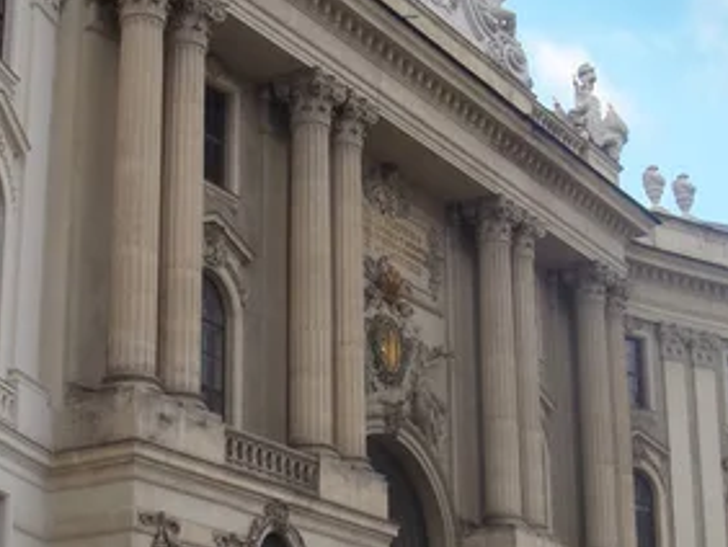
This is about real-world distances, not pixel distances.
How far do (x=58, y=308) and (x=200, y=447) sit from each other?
10.6 feet

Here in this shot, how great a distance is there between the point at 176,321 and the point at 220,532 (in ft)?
11.8

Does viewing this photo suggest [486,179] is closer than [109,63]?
No

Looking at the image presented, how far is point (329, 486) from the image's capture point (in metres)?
31.5

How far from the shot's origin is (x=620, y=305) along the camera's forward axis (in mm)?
44886

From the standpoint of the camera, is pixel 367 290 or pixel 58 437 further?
pixel 367 290

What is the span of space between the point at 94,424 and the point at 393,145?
39.2ft

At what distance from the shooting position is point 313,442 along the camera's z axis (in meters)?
31.9

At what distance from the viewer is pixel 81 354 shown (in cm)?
2883

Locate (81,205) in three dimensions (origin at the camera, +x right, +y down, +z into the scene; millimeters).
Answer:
(-4716, -1133, 29758)

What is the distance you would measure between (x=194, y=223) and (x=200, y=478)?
182 inches

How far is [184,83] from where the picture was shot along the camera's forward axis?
30.9m

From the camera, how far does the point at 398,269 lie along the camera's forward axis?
3796 cm

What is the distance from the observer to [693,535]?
1909 inches

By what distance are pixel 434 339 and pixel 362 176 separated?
4.24m

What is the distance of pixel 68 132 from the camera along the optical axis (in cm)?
2988

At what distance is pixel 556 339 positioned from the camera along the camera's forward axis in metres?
43.6

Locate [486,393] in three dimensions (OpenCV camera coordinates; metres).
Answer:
(2.70, 2.64, 38.74)

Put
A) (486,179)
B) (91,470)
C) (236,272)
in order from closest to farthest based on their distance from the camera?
(91,470) < (236,272) < (486,179)

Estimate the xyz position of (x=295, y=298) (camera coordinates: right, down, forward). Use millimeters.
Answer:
(-1281, 463, 33207)

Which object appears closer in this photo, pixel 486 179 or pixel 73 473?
pixel 73 473

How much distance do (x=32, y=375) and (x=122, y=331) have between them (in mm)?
1618

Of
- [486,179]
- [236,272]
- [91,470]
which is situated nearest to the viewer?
[91,470]
